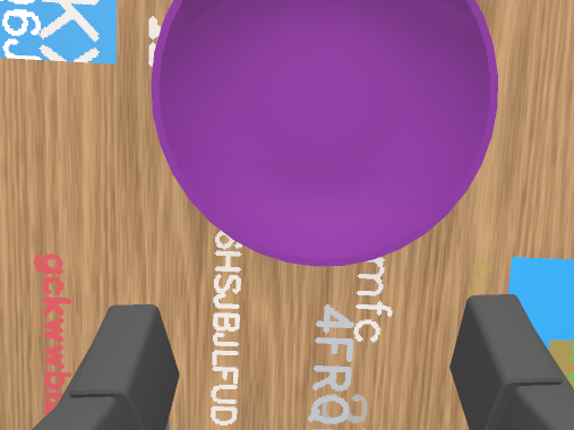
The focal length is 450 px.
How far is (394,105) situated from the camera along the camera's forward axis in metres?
0.193

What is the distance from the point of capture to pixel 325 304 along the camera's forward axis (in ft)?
0.666

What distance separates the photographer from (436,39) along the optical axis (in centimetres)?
18.2

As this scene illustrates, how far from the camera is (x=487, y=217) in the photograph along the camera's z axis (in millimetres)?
199

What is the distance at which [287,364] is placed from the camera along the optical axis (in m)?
0.205

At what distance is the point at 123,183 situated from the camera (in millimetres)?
201

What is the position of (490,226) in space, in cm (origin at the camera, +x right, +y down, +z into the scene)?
(9.2, 0.6, 20.0)

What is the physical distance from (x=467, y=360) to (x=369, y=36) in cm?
14.2

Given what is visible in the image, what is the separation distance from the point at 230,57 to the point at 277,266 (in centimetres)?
9.1

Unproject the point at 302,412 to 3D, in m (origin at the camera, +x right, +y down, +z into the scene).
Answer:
(0.008, 0.093, 0.206)

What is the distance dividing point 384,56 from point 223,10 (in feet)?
0.222

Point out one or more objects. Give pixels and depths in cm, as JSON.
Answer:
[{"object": "bowl", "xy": [324, 104], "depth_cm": 19.4}]

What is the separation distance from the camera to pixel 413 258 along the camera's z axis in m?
0.201

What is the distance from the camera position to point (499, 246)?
20.0 cm

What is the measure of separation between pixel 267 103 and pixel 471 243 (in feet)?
0.360
